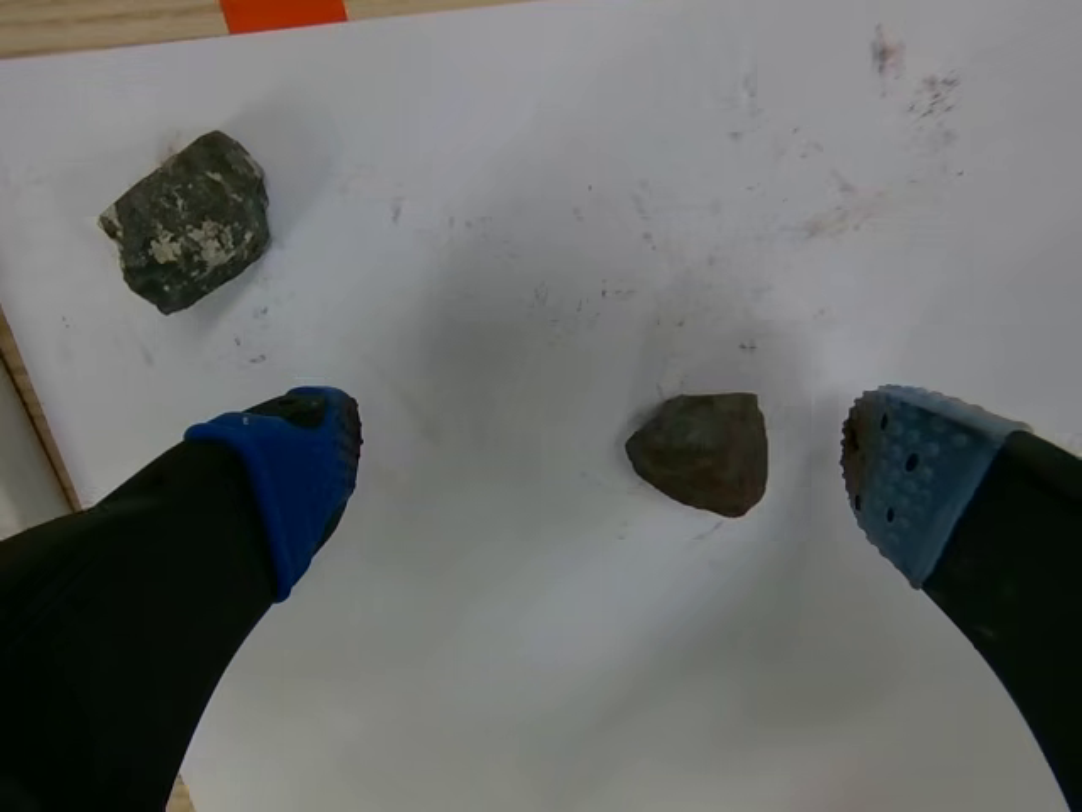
From the camera's viewpoint, the closer of the speckled stone at pixel (188, 222) and the white paper is the speckled stone.
The longest measurement of the speckled stone at pixel (188, 222) is around 29 mm.
The span of the brown stone at pixel (697, 454) from edge to edge is 25 mm.
The depth of the brown stone at pixel (697, 454) is 111 mm.
